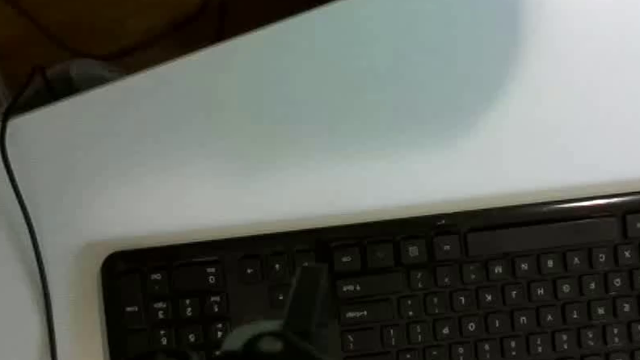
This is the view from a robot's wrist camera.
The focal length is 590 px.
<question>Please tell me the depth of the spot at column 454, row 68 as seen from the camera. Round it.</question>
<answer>0.42 meters.</answer>
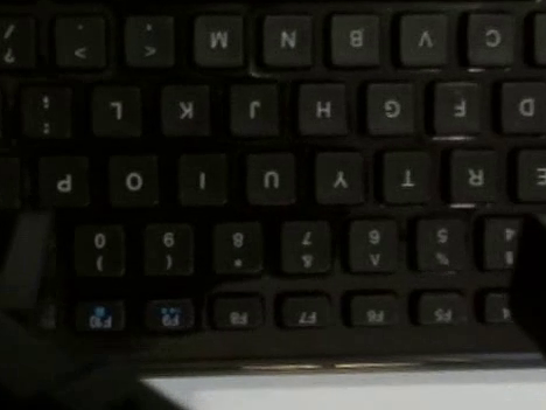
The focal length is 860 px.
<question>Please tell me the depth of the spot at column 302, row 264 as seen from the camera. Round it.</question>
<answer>0.24 meters.</answer>
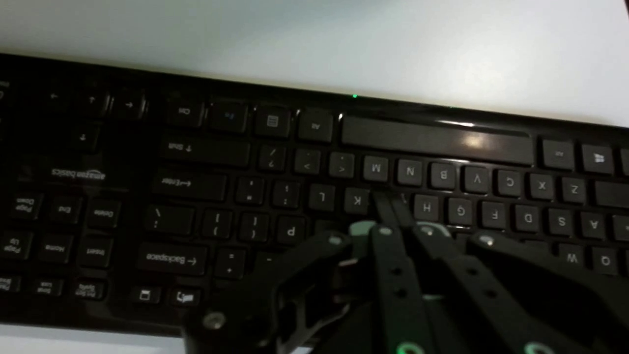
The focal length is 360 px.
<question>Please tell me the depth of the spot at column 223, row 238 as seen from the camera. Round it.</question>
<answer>0.18 meters.</answer>
